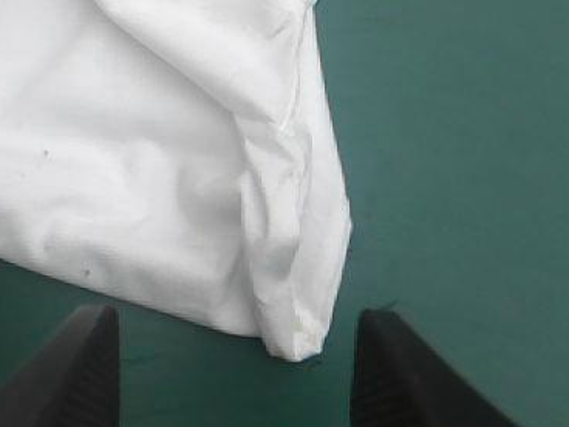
I want to know how far point <109, 146> is from the camera. In mm, please.
269
I want to know how far point <459, 288> is from the camera. In mm, please.
271
I want to know how far point <399, 220> is from the camera. In mm, please.
274
I want to know how far point <73, 319> is from the camera. In mm, please.
109
I want to know how far point <439, 259> is from the camera. In mm, please.
272
I want to know how far point <5, 195> is from the camera. In mm, please.
265
What's the distance to point <345, 300> from the camera position? In mm, please.
270
